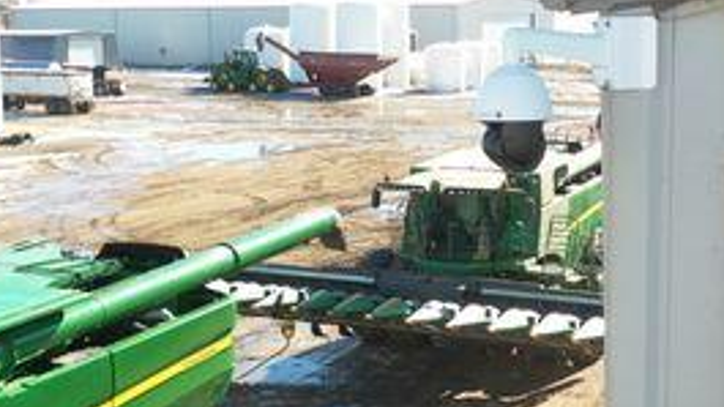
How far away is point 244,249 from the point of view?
11.0 meters

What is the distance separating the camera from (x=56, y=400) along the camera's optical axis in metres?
8.74

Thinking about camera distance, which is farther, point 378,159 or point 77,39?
point 77,39

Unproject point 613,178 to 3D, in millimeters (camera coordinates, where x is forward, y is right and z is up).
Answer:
(3834, 695, 68)

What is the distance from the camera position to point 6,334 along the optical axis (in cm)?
858

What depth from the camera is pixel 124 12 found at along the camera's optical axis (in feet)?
234

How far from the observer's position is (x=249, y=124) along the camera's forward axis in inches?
1545

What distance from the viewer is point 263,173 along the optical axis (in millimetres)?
29098

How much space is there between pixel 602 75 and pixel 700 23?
0.31 m

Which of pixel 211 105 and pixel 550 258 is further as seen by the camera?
pixel 211 105

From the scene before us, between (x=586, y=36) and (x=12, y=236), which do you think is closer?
(x=586, y=36)

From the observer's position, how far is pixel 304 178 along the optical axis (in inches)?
1112

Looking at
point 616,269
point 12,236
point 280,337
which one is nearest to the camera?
point 616,269

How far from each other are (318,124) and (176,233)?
16.9 m

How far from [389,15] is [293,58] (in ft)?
17.4

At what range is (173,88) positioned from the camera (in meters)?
53.6

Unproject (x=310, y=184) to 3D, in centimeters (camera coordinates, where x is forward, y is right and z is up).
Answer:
(2745, -102, 38)

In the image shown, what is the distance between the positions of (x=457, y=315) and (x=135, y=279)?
178 inches

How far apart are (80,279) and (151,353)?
0.88 metres

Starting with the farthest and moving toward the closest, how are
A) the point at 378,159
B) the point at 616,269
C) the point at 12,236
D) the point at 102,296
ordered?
the point at 378,159, the point at 12,236, the point at 102,296, the point at 616,269

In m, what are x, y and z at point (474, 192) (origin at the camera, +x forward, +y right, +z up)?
(14.95, 1.21, 0.12)

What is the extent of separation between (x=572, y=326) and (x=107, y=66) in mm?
44679

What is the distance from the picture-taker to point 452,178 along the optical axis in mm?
15440
